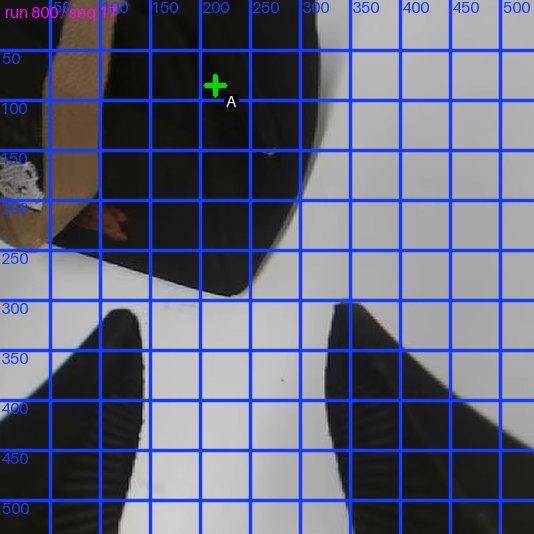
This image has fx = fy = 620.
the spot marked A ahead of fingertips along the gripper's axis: 6.3 inches
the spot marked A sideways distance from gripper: left by 0.2 inches
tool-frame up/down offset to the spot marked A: up by 0.8 inches
